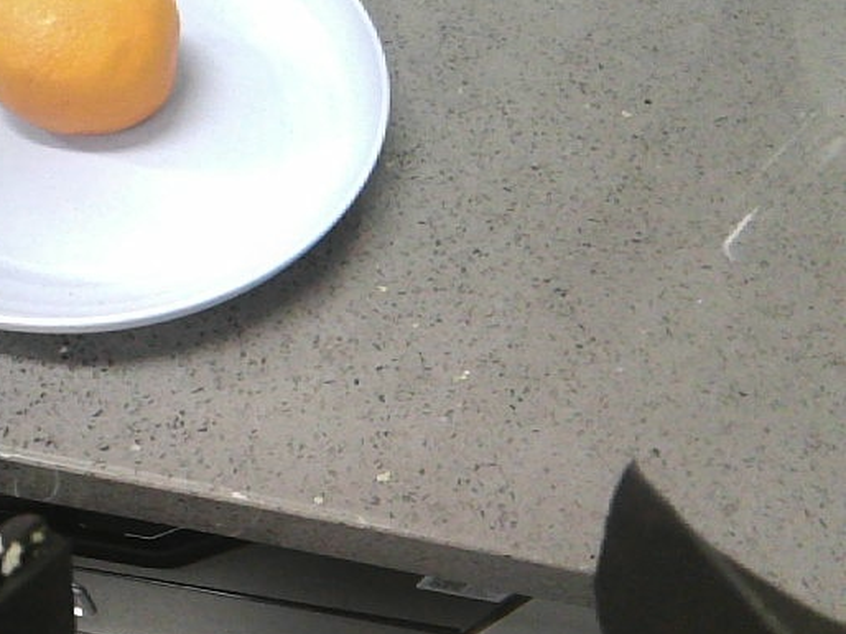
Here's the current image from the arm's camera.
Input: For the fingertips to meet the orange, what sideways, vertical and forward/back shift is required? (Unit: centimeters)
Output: Left: 8.3 centimeters, up: 6.8 centimeters, forward: 18.6 centimeters
